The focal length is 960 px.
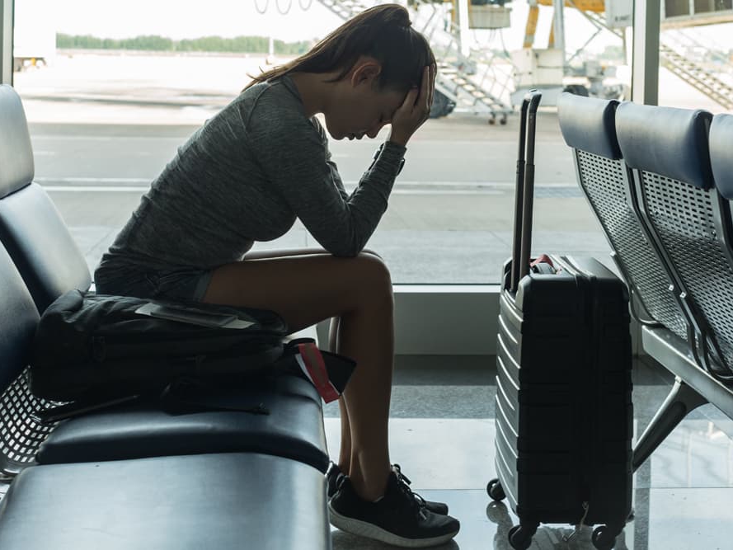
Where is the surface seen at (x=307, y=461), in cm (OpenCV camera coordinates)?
(-9, 28, 144)

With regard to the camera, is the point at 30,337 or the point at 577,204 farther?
the point at 577,204

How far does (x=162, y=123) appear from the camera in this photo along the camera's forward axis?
3569 millimetres

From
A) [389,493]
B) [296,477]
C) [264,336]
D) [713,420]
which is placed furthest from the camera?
[713,420]

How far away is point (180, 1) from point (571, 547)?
2.35m

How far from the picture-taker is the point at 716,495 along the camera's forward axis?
7.60ft

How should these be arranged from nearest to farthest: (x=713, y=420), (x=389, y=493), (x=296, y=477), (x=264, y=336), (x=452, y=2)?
(x=296, y=477), (x=264, y=336), (x=389, y=493), (x=713, y=420), (x=452, y=2)

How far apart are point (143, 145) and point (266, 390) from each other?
2.13 metres

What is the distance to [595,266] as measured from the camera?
1.97 metres

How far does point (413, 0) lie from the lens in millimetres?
3410

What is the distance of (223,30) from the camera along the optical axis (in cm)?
346

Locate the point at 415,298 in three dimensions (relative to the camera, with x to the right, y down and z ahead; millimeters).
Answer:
(177, 84, 3511)

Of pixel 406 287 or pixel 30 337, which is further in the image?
pixel 406 287

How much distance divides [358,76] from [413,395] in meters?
1.42

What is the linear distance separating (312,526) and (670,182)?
0.90 m

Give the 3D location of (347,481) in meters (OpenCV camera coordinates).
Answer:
(-0.04, 0.44, 2.07)

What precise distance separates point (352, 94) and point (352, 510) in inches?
34.3

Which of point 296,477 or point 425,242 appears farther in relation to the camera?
point 425,242

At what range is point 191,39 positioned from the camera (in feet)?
11.3

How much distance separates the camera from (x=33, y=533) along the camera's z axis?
1136 mm

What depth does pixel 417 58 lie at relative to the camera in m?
1.95

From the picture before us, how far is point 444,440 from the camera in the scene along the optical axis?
2.69 m

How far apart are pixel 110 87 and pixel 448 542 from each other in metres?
2.13
